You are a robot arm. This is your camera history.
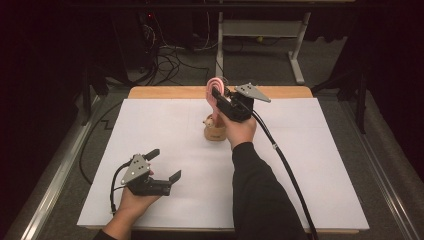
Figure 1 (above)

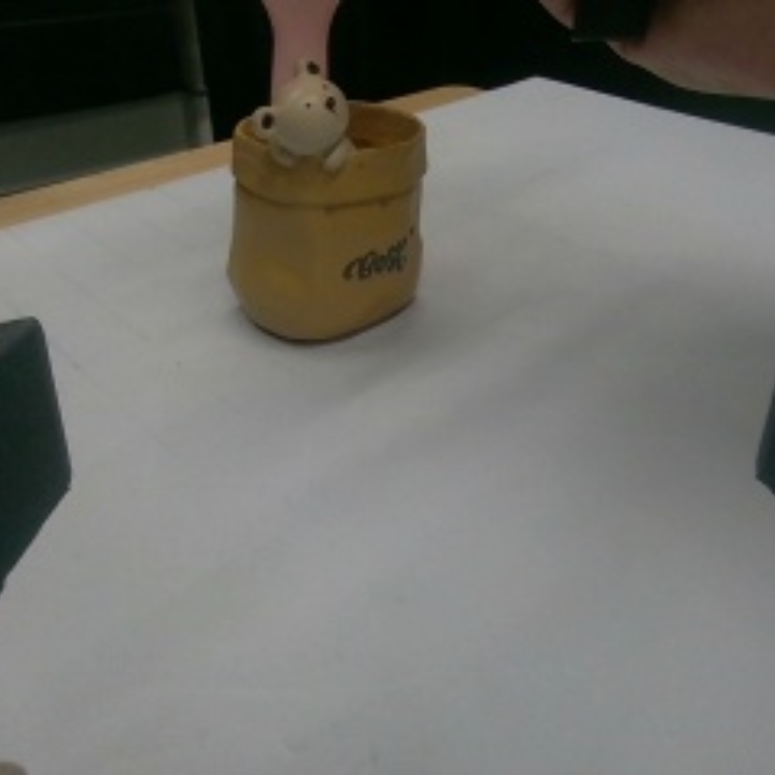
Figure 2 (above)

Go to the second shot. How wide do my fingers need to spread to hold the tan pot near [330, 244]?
7 centimeters.
